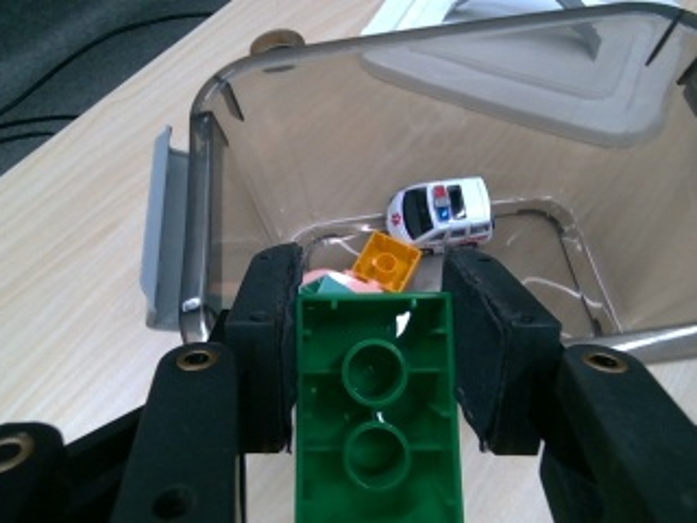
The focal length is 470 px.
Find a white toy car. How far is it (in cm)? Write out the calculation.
Location: (438, 214)
Edge pixels: (386, 225), (489, 207)
Apparent size = sqrt((489 - 386)**2 + (225 - 207)**2) = 105 px
Physical size ~ 6.2 cm
Distance = focal length * physical size / apparent size = 470 * 6.2 / 105 = 27.8 cm
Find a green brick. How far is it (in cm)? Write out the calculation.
Location: (377, 432)
Edge pixels: (297, 408), (456, 408)
Apparent size = 456 - 297 = 159 px
Physical size ~ 2.9 cm
Distance = focal length * physical size / apparent size = 470 * 2.9 / 159 = 8.6 cm
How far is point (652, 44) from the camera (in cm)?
22.3
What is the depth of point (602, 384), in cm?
6.5
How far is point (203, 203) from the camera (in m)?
0.192
